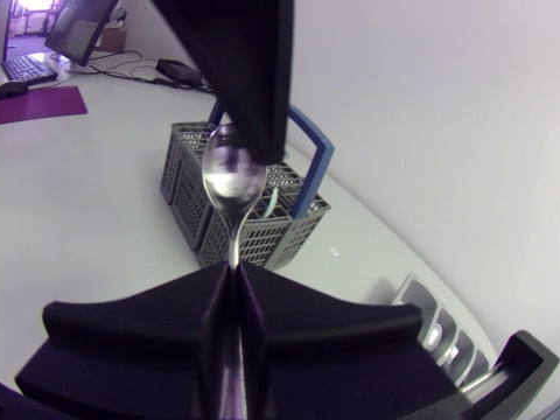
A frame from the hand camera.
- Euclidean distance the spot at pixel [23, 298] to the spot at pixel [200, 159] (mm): 276
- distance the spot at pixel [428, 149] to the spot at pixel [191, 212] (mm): 566
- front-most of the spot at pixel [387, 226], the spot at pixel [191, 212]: spot at pixel [191, 212]
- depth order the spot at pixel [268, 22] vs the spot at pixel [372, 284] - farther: spot at pixel [372, 284]
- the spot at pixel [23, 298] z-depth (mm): 173
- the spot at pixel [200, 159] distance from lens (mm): 312
